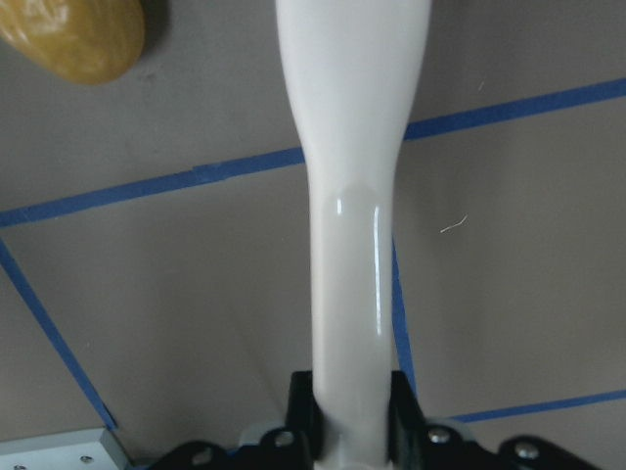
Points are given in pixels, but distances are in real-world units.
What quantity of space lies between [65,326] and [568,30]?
35.4 centimetres

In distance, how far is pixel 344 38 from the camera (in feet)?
0.386

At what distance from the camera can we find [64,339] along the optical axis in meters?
0.320

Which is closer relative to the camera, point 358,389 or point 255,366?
point 358,389

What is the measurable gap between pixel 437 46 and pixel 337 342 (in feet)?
0.558

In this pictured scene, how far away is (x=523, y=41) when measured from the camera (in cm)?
22.9

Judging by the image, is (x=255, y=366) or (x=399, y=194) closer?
(x=399, y=194)

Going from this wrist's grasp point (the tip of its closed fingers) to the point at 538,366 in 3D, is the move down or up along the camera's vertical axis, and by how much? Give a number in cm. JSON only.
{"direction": "down", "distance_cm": 3.9}

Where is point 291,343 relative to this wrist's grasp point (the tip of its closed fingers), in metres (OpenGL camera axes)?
(-0.028, -0.018, -0.163)

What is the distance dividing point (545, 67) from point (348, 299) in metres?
0.186

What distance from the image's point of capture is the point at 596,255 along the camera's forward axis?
0.290 meters

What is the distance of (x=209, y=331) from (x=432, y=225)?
0.168 m

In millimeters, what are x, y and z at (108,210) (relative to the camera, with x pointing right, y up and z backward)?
(-123, 16, -271)

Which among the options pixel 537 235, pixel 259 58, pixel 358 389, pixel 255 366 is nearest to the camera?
pixel 358 389

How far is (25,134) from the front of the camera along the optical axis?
24.8 cm

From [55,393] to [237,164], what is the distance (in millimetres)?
239

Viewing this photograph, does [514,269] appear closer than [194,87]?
No

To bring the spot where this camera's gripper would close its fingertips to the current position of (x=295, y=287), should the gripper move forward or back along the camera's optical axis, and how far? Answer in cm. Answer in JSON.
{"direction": "forward", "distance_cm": 14.0}

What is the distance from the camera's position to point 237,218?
27.6cm

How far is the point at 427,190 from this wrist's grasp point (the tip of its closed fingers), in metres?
0.147

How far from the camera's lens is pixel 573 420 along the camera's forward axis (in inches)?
14.44

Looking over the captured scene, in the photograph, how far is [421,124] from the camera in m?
0.248

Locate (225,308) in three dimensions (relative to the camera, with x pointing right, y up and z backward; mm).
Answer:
(-60, -49, -308)

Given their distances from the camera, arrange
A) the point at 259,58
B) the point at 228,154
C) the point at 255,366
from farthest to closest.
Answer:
the point at 255,366 → the point at 228,154 → the point at 259,58

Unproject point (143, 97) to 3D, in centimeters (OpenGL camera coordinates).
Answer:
(-9.1, 7.4, -24.0)

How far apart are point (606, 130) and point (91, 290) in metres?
0.328

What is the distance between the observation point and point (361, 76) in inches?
4.71
